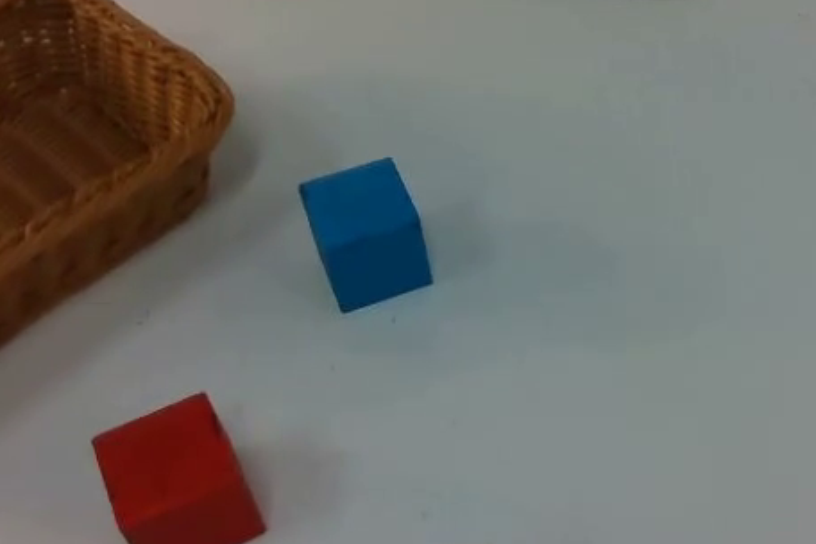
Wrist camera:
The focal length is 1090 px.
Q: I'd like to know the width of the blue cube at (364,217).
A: 0.049 metres
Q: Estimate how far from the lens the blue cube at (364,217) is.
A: 0.523 metres
